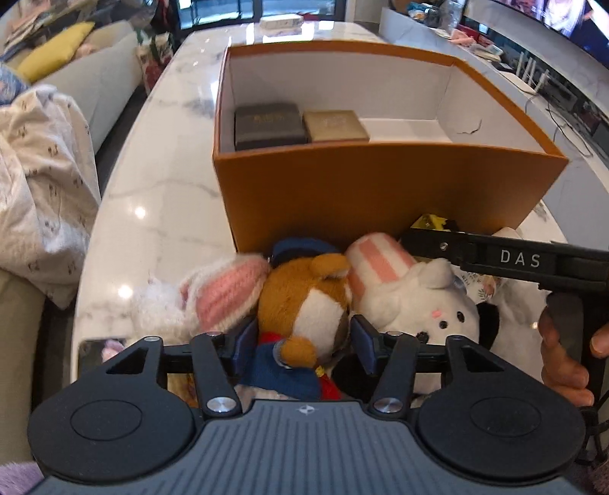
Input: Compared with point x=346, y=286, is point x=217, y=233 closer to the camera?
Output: Nope.
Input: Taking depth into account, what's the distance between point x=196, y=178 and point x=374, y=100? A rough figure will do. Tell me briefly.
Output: My estimate is 25 centimetres.
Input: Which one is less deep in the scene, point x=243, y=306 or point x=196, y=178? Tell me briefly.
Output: Point x=243, y=306 is in front.
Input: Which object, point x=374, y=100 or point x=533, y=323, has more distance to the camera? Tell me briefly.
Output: Point x=374, y=100 lies farther out.
